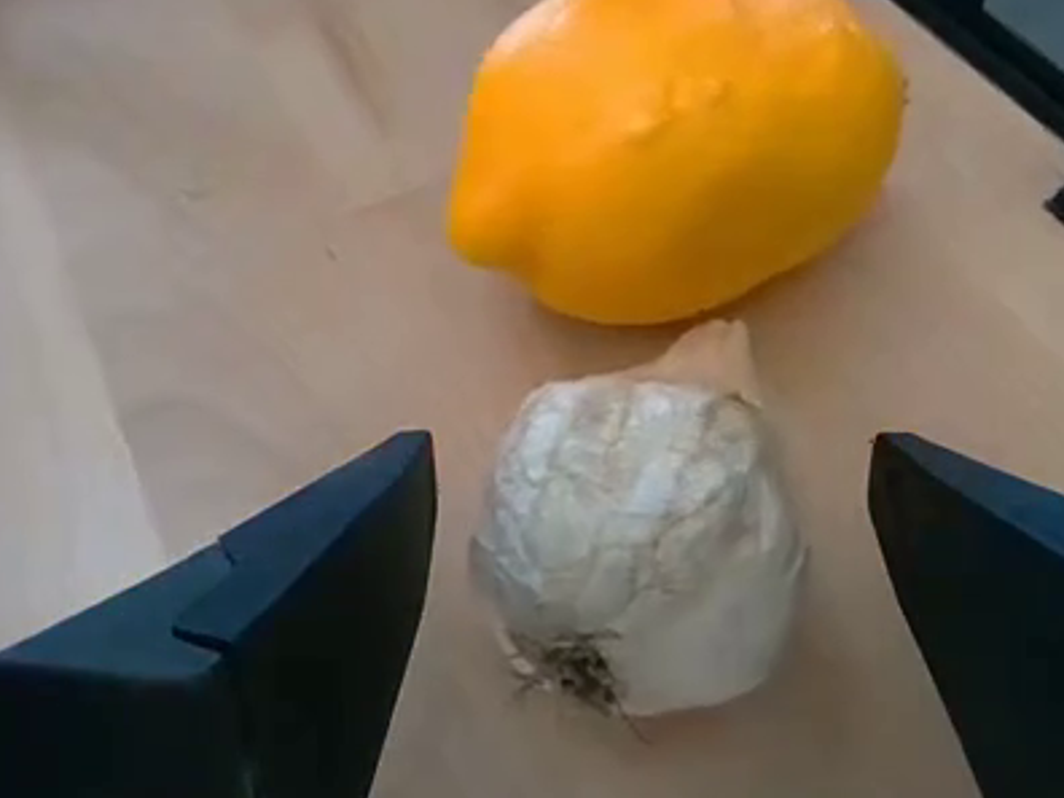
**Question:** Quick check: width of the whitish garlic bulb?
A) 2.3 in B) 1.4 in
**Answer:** B

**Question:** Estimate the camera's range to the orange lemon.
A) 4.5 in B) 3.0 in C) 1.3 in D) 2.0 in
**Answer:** A

